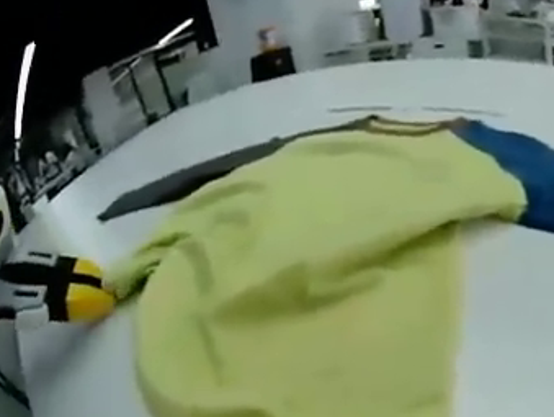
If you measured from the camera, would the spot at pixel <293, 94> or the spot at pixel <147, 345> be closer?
The spot at pixel <147, 345>.

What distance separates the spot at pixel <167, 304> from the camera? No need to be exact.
21 cm.

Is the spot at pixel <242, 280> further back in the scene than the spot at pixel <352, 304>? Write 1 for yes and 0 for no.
1

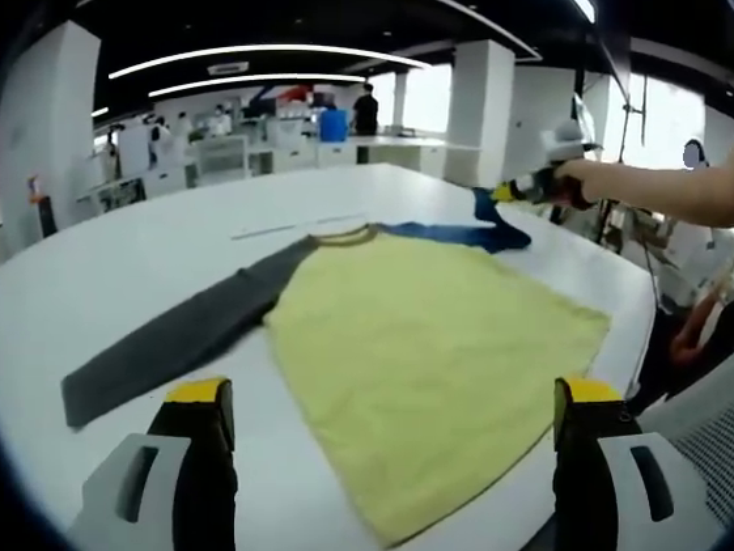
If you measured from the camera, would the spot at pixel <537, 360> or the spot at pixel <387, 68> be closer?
The spot at pixel <537, 360>.

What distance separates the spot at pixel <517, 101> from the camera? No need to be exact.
390 cm.

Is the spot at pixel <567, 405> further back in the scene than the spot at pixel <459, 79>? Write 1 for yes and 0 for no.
0

